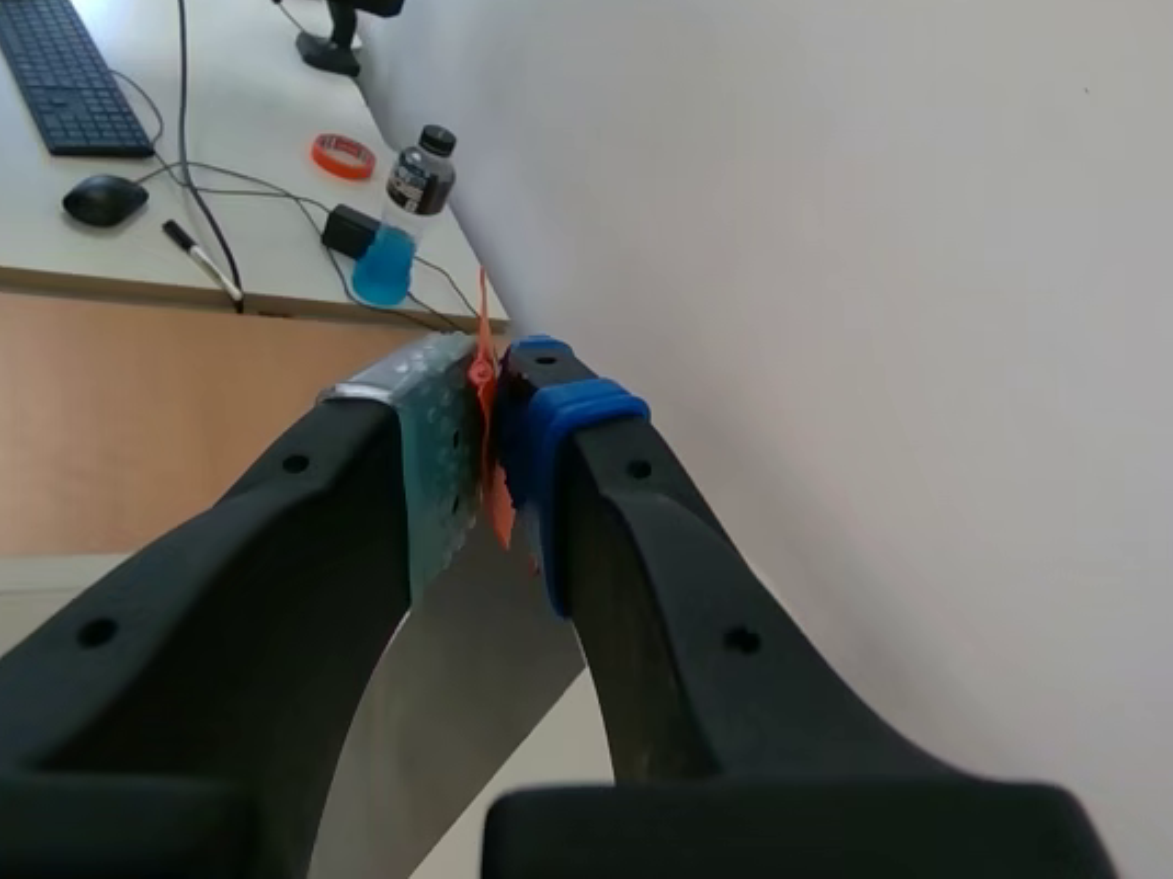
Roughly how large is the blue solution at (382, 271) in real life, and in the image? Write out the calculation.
Actual size: about 9.6 cm
Endpoints: (377, 306), (390, 226)
Size in the image = sqrt((390 - 377)^2 + (306 - 226)^2) = 81 px
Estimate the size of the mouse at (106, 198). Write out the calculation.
Actual size: about 6.9 cm
Endpoints: (83, 222), (127, 178)
Size in the image = sqrt((127 - 83)^2 + (222 - 178)^2) = 62 px
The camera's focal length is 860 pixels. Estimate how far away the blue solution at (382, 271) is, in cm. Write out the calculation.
Depth = focal length * actual size / size in the image = 860 * 9.6 / 81 = 101.9 cm
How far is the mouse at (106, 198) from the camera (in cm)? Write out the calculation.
Depth = focal length * actual size / size in the image = 860 * 6.9 / 62 = 95.7 cm
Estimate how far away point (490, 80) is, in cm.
121.8
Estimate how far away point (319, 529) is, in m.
0.085
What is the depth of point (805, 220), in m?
0.767
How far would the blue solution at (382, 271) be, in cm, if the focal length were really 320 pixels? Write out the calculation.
Depth = focal length * actual size / size in the image = 320 * 9.6 / 81 = 37.9 cm
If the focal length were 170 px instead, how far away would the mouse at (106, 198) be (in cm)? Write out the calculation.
Depth = focal length * actual size / size in the image = 170 * 6.9 / 62 = 18.9 cm
